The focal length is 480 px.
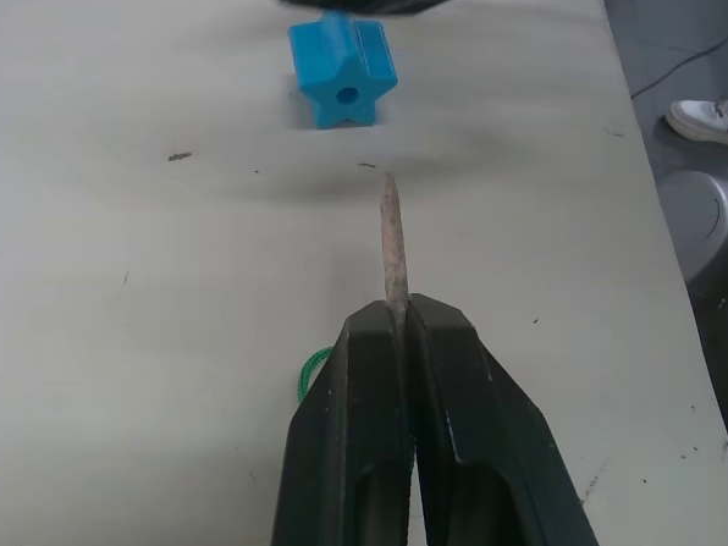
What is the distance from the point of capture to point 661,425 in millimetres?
122

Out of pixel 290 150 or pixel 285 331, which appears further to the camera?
pixel 290 150

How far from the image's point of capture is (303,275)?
0.130 m

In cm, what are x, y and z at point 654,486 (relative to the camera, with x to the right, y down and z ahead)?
(6.9, 5.1, 11.5)

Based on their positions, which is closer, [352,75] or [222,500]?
[222,500]

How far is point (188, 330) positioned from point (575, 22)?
197 mm

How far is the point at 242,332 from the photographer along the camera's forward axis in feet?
0.394

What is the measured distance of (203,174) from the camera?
0.143 metres

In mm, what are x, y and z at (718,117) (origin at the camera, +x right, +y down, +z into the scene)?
(775, -339, 1053)

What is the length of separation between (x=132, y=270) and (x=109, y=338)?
1.9 cm

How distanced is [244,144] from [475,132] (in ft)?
0.252

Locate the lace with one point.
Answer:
(391, 240)

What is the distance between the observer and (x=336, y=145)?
15.4 cm

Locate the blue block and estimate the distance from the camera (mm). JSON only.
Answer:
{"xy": [341, 87], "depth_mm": 149}

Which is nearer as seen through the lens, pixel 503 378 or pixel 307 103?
pixel 503 378

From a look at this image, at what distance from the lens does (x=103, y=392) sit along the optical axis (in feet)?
0.360

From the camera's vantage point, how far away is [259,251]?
0.433ft

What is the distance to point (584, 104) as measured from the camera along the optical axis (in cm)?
17.9

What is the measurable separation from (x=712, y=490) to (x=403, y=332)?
0.091m
